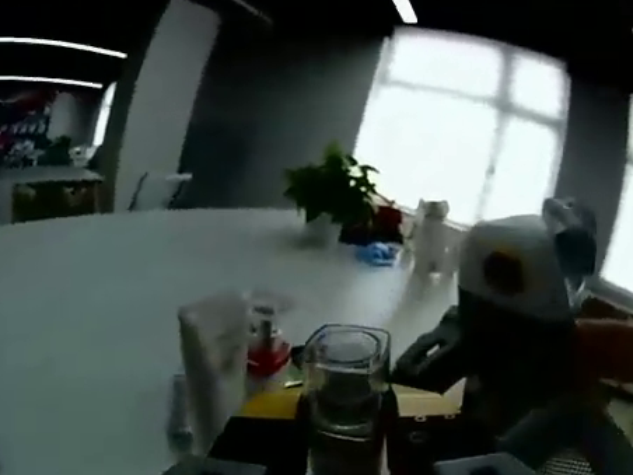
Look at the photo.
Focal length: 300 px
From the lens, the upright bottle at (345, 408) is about 0.1 m away.
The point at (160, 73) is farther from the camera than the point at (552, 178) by 0.3 m.
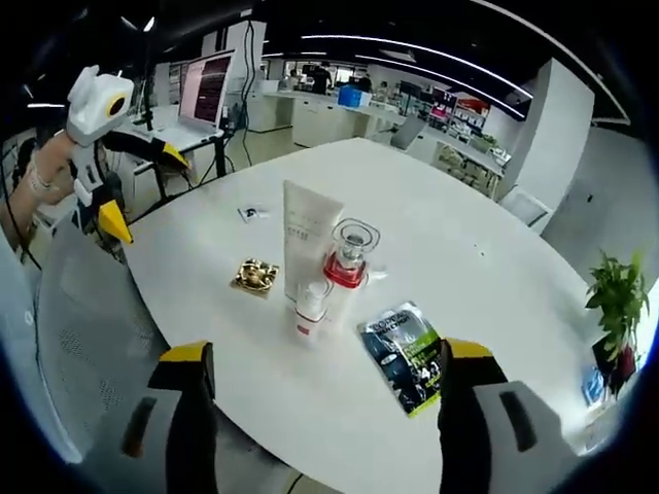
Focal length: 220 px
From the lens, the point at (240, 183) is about 0.5 m away.
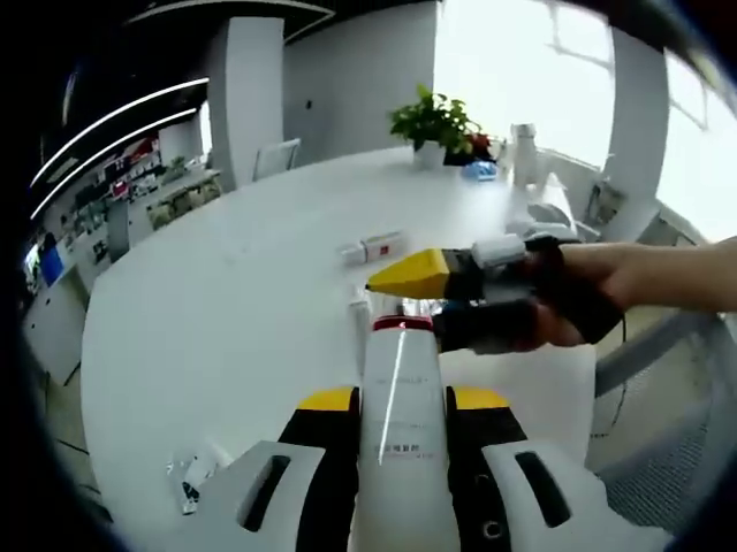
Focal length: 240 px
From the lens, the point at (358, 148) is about 2.5 m away.
